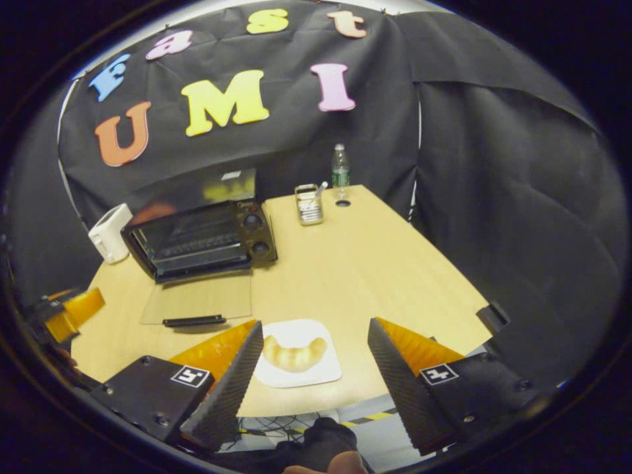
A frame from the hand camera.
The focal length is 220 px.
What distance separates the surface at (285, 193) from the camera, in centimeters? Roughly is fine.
93 centimeters
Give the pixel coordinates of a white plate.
(324, 372)
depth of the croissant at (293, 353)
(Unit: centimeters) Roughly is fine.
30 centimeters
